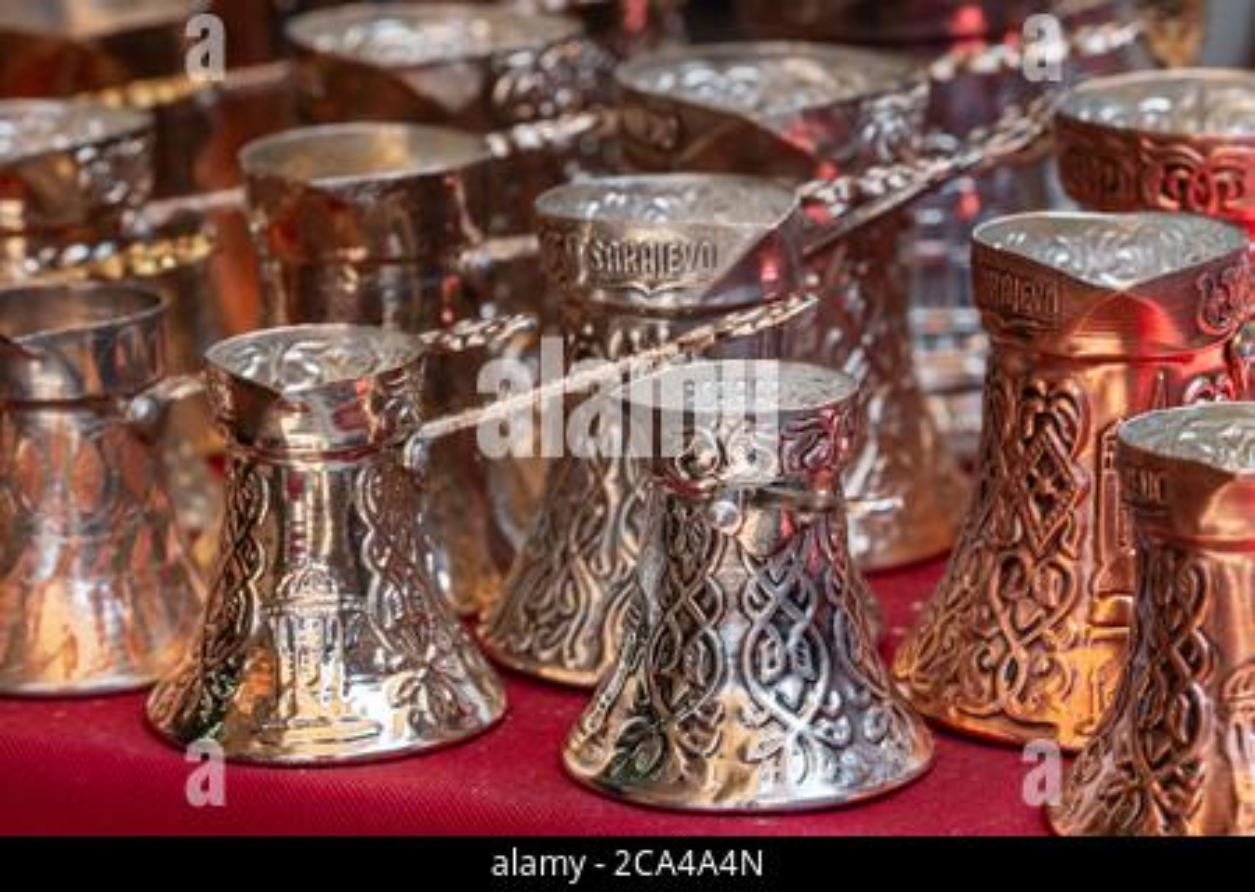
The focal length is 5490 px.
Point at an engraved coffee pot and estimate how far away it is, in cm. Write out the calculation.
Location: (651, 299)
Edges: (489, 645), (1013, 110)
Size in the image = sqrt((1013 - 489)**2 + (645 - 110)**2) = 749 px
True size ~ 18.4 cm
Distance = focal length * true size / size in the image = 5490 * 18.4 / 749 = 134.9 cm
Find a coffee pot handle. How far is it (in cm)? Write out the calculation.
Location: (475, 335)
Edges: (422, 344), (534, 321)
Size in the image = sqrt((534 - 422)**2 + (344 - 321)**2) = 114 px
True size ~ 2.8 cm
Distance = focal length * true size / size in the image = 5490 * 2.8 / 114 = 134.8 cm
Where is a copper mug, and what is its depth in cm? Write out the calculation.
Location: (857, 277)
Edges: (740, 48), (941, 550)
Size in the image = sqrt((941 - 740)**2 + (550 - 48)**2) = 541 px
True size ~ 14.2 cm
Distance = focal length * true size / size in the image = 5490 * 14.2 / 541 = 144.1 cm
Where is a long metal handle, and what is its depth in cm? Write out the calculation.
Location: (626, 366)
Edges: (416, 439), (818, 299)
Size in the image = sqrt((818 - 416)**2 + (439 - 299)**2) = 426 px
True size ~ 10.2 cm
Distance = focal length * true size / size in the image = 5490 * 10.2 / 426 = 131.5 cm
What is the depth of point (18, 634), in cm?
136.0
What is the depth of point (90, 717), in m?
1.341
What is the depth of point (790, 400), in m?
1.271
